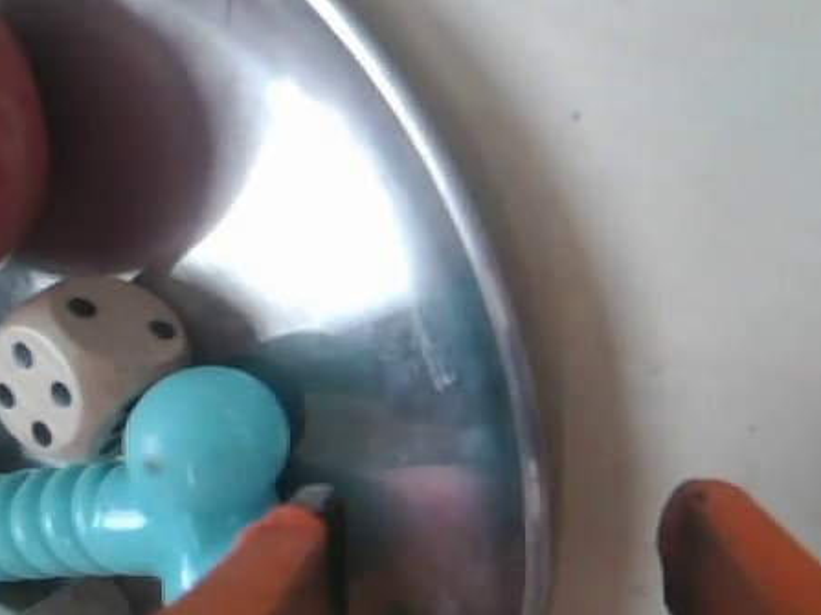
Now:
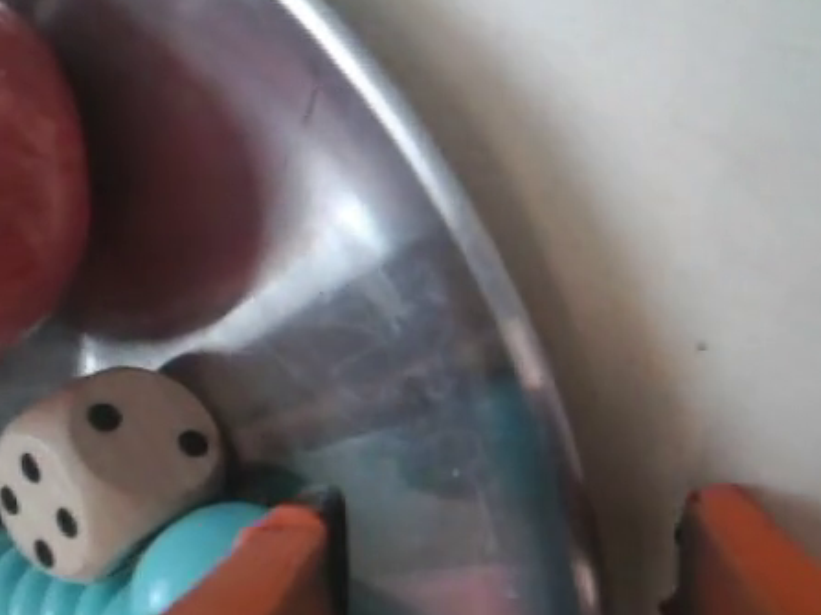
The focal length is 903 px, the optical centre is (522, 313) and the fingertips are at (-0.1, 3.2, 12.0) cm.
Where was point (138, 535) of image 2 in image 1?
[126, 398]
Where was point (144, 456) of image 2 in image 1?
[121, 338]
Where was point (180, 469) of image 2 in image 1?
[154, 347]
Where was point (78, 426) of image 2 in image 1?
[61, 314]
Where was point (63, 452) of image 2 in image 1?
[51, 334]
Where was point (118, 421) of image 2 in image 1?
[95, 311]
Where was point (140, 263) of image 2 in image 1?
[93, 197]
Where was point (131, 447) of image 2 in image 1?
[109, 331]
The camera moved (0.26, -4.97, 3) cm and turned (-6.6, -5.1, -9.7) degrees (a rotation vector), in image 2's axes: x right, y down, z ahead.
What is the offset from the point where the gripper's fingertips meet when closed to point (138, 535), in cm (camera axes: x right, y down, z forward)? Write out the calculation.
In image 1: (126, 398)
Lens distortion: small
Without the rotation = (126, 398) rotated by (6.6, 5.1, 9.7) degrees = (219, 234)
Disparity in y = 234 - 535 = -301 px
Pixels from centre = 234 - 313 = -79 px
Depth = (focal length * move down - pixels from centre * move ahead) / disparity = (903 * (-4.97) - (-79) * 3) / (-301) = (-4487.91 - (-237)) / (-301) = -4250.91 / (-301) = 14.1 cm
Right of the camera = (x - centre x) * depth / focal length = (138 - 522) * 14.1 / 903 = -6.0 cm
Down from the camera = (y - centre y) * depth / focal length = (535 - 313) * 14.1 / 903 = 3.5 cm
Offset = (right, down, depth) - fingertips = (-6.0, 3.5, 14.1) - (-0.1, 3.2, 12.0) = (-5.9, 0.3, 2.1) cm
Between the fingers? no
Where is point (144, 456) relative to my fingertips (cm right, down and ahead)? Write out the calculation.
In image 1: (121, 338)
Lens distortion: small
Without the rotation = (121, 338) rotated by (6.6, 5.1, 9.7) degrees = (221, 176)
Disparity in y = 176 - 456 = -280 px
Pixels from centre = 176 - 313 = -137 px
Depth = (focal length * move down - pixels from centre * move ahead) / disparity = (903 * (-4.97) - (-137) * 3) / (-280) = (-4487.91 - (-411)) / (-280) = -4076.91 / (-280) = 14.6 cm
Right of the camera = (x - centre x) * depth / focal length = (144 - 522) * 14.6 / 903 = -6.1 cm
Down from the camera = (y - centre y) * depth / focal length = (456 - 313) * 14.6 / 903 = 2.3 cm
Offset = (right, down, depth) - fingertips = (-6.1, 2.3, 14.6) - (-0.1, 3.2, 12.0) = (-6.0, -0.9, 2.6) cm
Between the fingers? no
